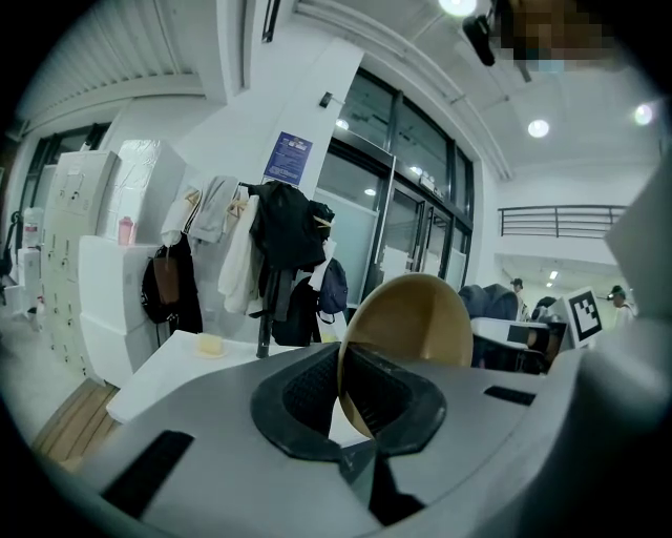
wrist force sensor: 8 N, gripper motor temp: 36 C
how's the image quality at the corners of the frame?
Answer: The corners are dark from the fisheye vignette.
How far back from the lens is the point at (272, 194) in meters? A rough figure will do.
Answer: 0.9 m
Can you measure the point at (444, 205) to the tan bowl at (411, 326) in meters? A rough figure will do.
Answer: 3.1 m
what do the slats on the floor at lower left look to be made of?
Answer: wood, by the look of it
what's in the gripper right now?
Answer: a tan bowl
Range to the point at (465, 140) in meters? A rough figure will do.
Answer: 2.4 m
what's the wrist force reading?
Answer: The wrist force sensor reads 8 N.
